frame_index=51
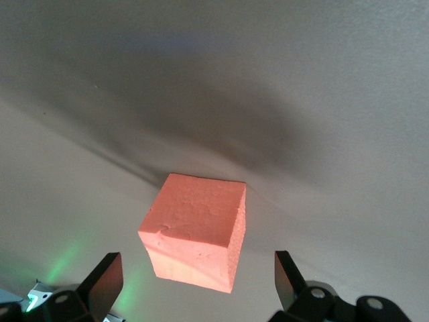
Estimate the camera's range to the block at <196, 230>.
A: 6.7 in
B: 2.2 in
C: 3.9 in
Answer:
A
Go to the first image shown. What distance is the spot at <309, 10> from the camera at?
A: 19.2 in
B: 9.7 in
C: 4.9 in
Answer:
C
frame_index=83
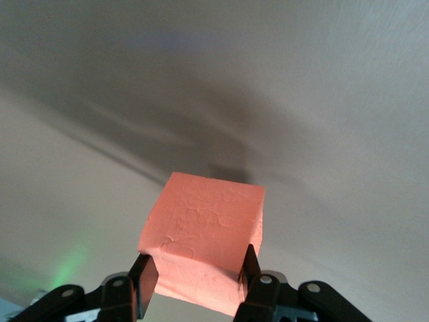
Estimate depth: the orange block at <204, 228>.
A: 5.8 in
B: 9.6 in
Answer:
A
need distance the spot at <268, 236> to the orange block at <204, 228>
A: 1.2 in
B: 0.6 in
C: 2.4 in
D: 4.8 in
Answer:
D
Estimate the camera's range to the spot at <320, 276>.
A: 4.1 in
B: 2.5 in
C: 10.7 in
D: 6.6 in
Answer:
C
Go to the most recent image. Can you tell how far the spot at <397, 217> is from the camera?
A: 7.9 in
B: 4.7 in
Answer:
A
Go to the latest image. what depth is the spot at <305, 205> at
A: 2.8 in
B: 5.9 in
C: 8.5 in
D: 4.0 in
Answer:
C
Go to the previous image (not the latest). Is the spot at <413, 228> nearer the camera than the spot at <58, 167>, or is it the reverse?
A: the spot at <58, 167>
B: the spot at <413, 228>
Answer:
B
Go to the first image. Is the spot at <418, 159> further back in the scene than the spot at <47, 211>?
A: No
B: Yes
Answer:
A
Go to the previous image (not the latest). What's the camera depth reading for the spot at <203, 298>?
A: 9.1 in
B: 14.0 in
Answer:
B
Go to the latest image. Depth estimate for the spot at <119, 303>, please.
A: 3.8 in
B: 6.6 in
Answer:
A
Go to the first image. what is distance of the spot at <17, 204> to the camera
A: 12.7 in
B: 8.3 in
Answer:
A
